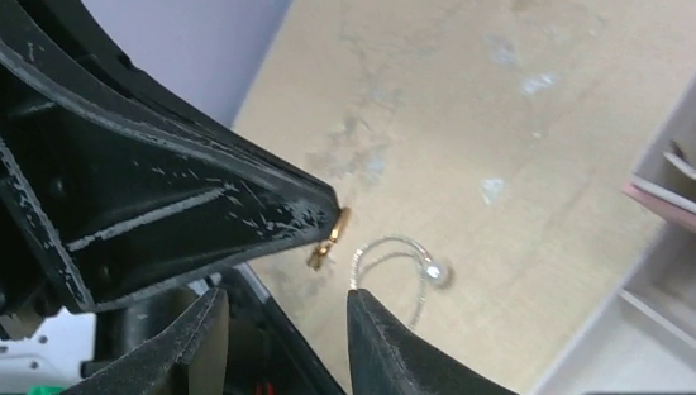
<question>Camera distance of the spot at pixel column 510, row 215 (centimeters)? Reply in plain English.</question>
<answer>Maybe 34.5 centimetres.</answer>
<question>Say the depth of the spot at pixel column 323, row 74. Report lengths in centimeters. Reply in plain English.</question>
<answer>It's 52.2 centimetres away.</answer>
<question>The spot at pixel column 584, row 357 is how far from the spot at pixel column 13, row 286 (centimeters)? Reply in plain English.</question>
<answer>Around 25.3 centimetres, point to point.</answer>
<question>How far is the spot at pixel column 675, row 136 from me, looking through this camera (centimeters)? Reply in plain English.</question>
<answer>Around 21.6 centimetres.</answer>
<question>From this vantage point, how far off is the spot at pixel column 13, row 286 (centimeters)? Reply in plain English.</question>
<answer>The camera is 14.4 centimetres from the spot at pixel column 13, row 286.</answer>
<question>Now determine: the spot at pixel column 298, row 106 or the spot at pixel column 584, row 357, which is farther from the camera? Reply in plain English.</question>
<answer>Probably the spot at pixel column 298, row 106.</answer>
<question>How far off is the spot at pixel column 524, row 79 from whoever took this picture (centimeters)? Reply in plain English.</question>
<answer>Somewhere near 36.4 centimetres.</answer>
